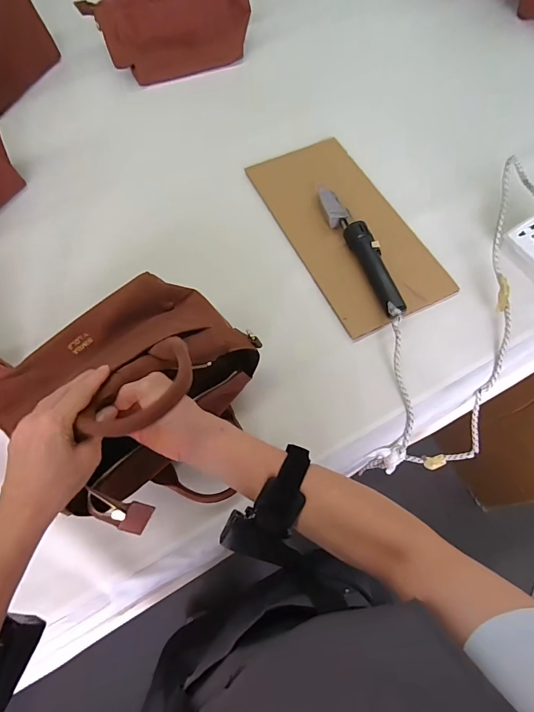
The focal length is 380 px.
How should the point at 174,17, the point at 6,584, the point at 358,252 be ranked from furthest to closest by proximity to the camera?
the point at 174,17
the point at 358,252
the point at 6,584

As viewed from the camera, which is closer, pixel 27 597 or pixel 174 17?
pixel 27 597

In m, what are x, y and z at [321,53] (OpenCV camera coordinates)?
(0.128, -0.697, 0.920)

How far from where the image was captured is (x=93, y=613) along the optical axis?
0.425 meters

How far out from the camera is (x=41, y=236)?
0.661m

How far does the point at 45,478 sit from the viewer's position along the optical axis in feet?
0.949

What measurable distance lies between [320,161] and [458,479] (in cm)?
111.0

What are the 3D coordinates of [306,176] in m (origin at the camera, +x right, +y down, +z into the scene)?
(0.070, -0.312, 0.686)

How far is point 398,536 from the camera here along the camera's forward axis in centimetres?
27.5

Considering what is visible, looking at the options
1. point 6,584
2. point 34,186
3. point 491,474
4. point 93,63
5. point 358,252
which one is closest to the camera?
point 6,584

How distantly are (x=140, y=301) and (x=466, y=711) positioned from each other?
0.458 metres

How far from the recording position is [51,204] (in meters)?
0.692

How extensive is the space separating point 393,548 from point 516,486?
0.963m

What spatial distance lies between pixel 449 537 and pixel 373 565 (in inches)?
53.09

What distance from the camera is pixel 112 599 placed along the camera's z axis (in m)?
0.422

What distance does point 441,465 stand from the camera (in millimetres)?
543

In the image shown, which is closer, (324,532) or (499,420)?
(324,532)

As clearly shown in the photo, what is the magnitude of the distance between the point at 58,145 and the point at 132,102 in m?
0.238

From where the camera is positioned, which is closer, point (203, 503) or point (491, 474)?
point (203, 503)

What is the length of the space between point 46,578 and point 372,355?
0.478 metres

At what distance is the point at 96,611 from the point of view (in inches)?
16.74

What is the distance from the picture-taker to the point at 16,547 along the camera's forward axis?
0.267 metres

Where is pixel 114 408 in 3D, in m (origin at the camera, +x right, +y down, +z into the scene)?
(-0.145, 0.051, 0.367)
